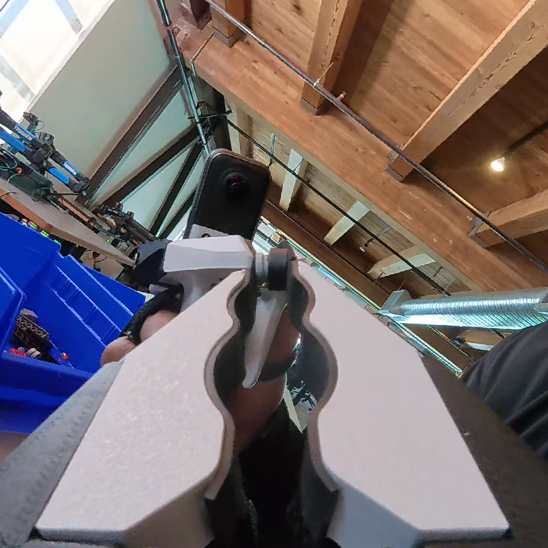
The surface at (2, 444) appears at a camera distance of 14 in.
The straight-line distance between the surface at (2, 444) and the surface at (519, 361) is 17 in.
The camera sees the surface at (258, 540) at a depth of 12 in.
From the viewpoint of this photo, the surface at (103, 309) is 24 in away.
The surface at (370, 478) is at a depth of 3 in.
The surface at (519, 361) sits 15 in from the camera.
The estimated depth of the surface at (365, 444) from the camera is 3 in.
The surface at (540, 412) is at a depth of 13 in.
